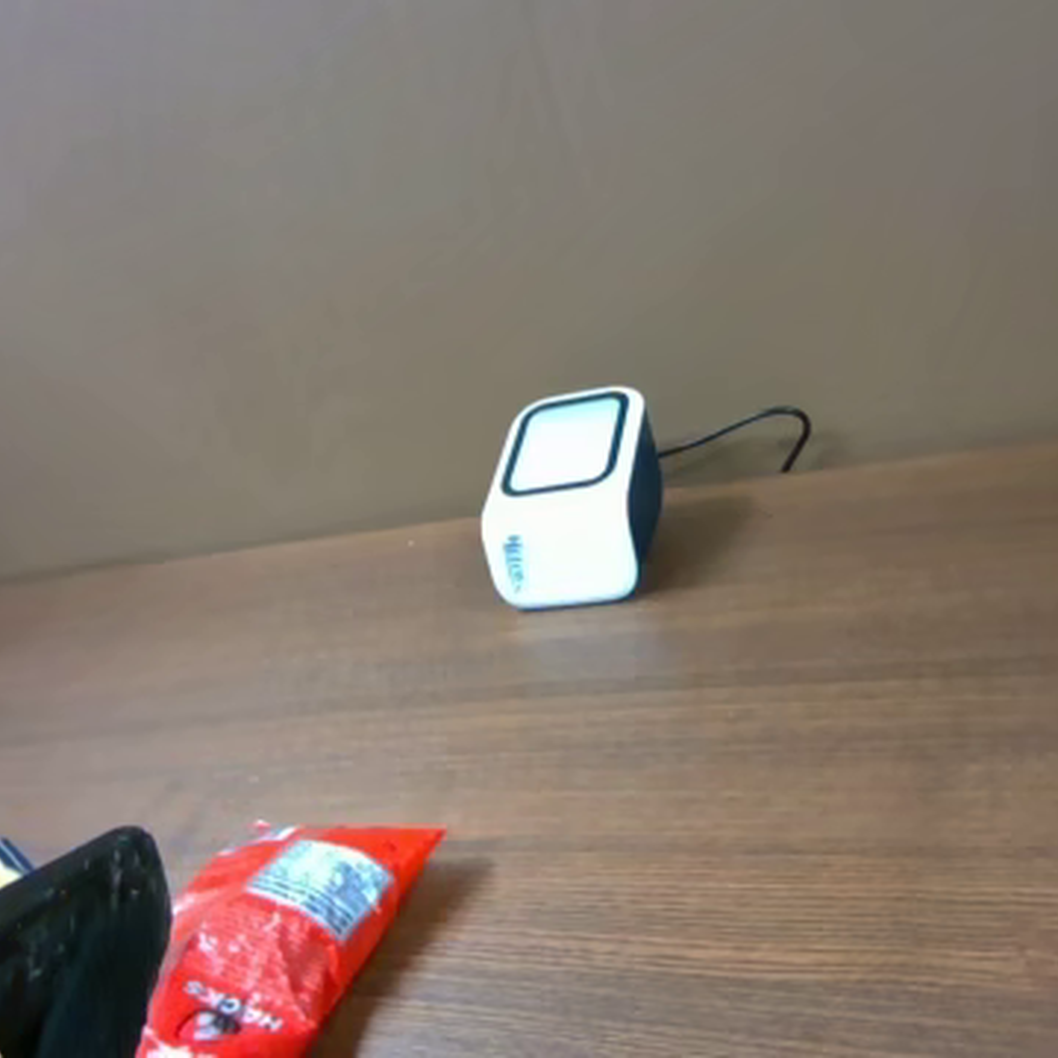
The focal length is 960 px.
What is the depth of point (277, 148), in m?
0.619
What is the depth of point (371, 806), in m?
0.428
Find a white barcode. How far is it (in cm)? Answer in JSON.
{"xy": [318, 880], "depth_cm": 33.7}
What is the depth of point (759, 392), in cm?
62.0
